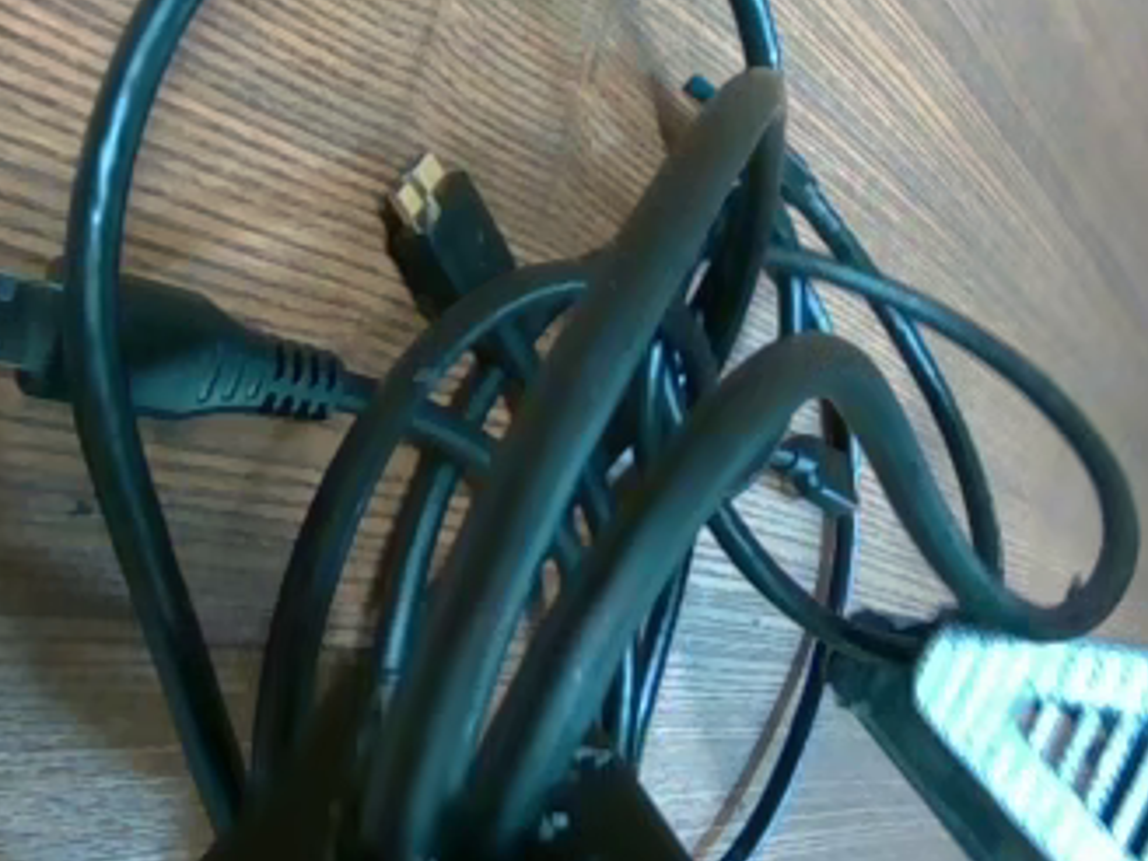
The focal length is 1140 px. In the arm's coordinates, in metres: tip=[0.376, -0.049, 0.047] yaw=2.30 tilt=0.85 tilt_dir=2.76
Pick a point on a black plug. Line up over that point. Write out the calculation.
Black plug: pixel (208, 365)
Where the gripper would land: (139, 589)
Gap right in the picture ~ 0.012 m
Gap up in the picture ~ 0.024 m
Picture right, in the arm's axes = (cos(yaw), sin(yaw)) = (cos(2.30), sin(2.30)) = (-0.666, 0.746)
Picture up, in the arm's axes = (-sin(yaw), cos(yaw)) = (-0.746, -0.666)
Move = gap right * picture right + gap up * picture up = 0.012 * (-0.666, 0.746) + 0.024 * (-0.746, -0.666) = (-0.026, -0.007) m
New position = tip + move = (0.376, -0.049) + (-0.026, -0.007) = (0.350, -0.056) m
Length of the move = sqrt((-0.026)**2 + (-0.007)**2) = 0.027 m
Lined up to begin with (within 0.02 m)? 0.027 >= 0.02, so no
